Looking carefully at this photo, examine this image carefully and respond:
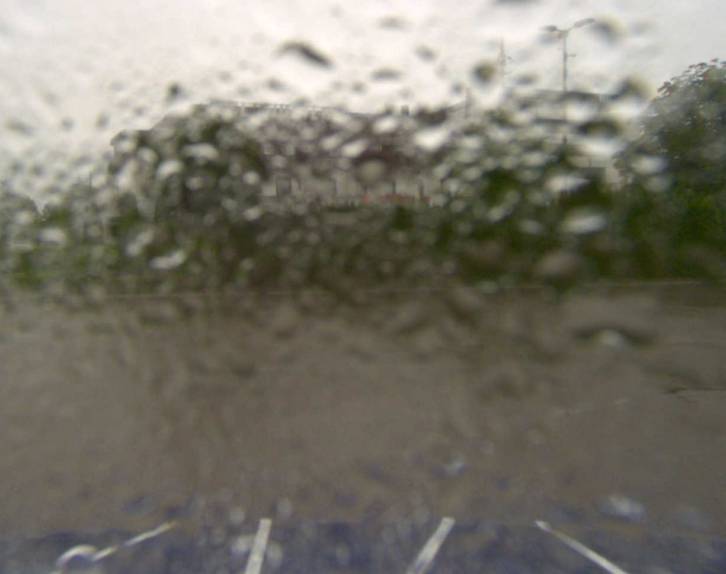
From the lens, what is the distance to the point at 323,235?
59.9 ft

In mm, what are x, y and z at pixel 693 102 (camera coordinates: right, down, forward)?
(13174, -7656, 24537)

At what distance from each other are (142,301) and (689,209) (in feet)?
60.7

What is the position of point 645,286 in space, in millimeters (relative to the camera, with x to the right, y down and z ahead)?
(8492, -94, 18796)

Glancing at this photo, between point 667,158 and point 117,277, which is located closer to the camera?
point 117,277

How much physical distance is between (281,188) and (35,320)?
29.6 meters

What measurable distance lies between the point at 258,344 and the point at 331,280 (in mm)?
9613

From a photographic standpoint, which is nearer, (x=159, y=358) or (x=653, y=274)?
(x=159, y=358)

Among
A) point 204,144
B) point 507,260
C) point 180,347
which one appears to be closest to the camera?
point 180,347

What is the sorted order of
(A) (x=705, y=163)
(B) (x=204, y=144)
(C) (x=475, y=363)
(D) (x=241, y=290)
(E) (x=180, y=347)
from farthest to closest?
(A) (x=705, y=163) → (B) (x=204, y=144) → (D) (x=241, y=290) → (E) (x=180, y=347) → (C) (x=475, y=363)

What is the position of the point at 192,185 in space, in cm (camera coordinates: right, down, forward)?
(-708, -413, 2095)

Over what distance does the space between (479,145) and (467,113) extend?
56242mm

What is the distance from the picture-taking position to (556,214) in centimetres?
1929

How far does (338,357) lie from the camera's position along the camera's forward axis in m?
8.05

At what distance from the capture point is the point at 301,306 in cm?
1832

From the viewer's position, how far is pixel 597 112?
72945 mm

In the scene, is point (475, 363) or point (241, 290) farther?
point (241, 290)

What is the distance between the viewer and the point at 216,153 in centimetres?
2101

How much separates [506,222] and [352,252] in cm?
522

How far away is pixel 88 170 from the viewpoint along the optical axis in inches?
1459

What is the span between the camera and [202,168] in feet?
68.9

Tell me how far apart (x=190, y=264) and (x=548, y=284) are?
39.3 ft

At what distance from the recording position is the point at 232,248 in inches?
699
